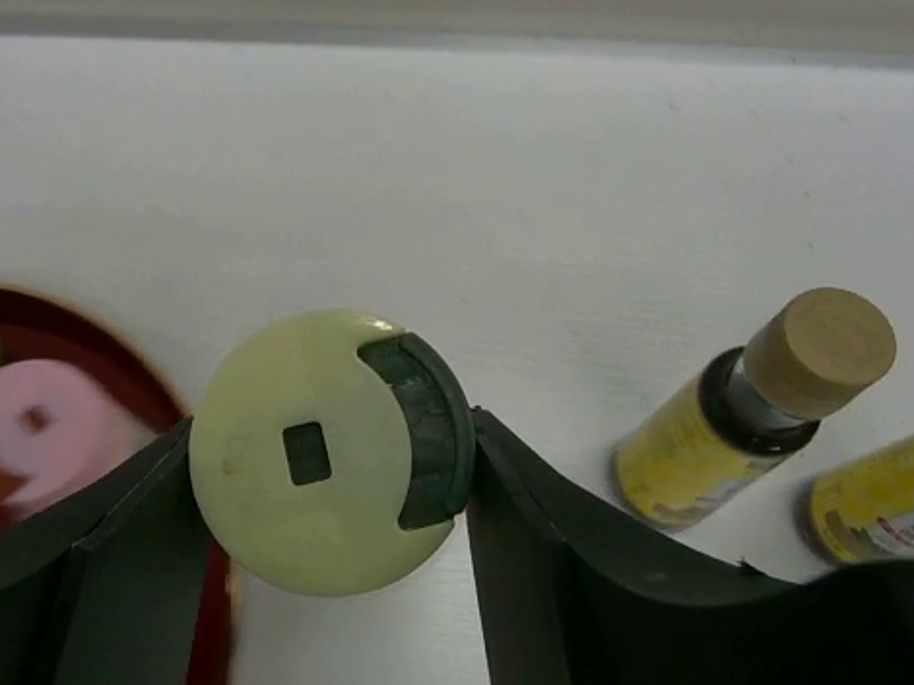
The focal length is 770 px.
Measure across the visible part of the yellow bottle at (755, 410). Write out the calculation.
Real size ≈ 3.4 cm
Edges: (713, 361), (792, 453)
Size in pixels = √((792 - 713)² + (453 - 361)²) = 121 px
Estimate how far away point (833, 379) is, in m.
0.18
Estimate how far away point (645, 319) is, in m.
0.35
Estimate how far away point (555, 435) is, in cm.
33.1
